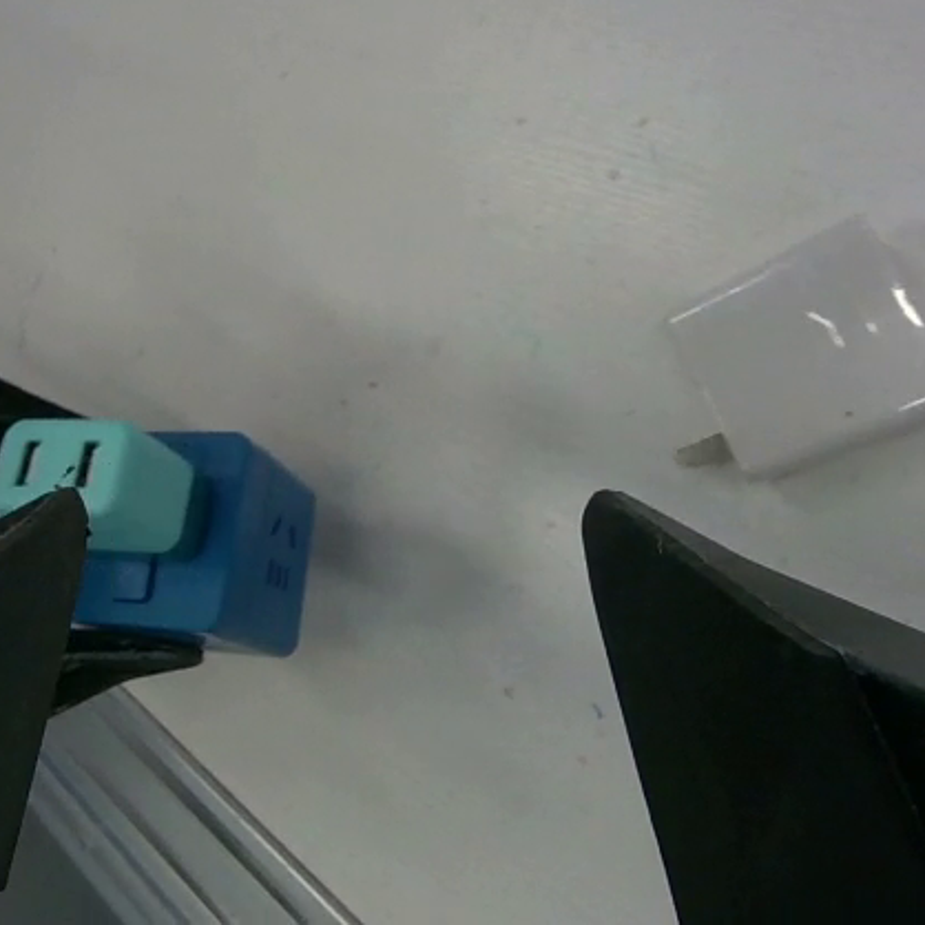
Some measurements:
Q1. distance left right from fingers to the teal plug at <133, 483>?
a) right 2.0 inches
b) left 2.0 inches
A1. b) left 2.0 inches

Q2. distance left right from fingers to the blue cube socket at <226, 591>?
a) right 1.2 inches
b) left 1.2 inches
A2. b) left 1.2 inches

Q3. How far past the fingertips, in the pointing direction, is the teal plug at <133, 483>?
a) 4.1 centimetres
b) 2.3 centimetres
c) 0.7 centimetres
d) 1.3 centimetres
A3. a) 4.1 centimetres

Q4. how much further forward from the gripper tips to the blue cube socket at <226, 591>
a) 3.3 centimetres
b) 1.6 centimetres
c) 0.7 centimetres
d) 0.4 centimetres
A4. a) 3.3 centimetres

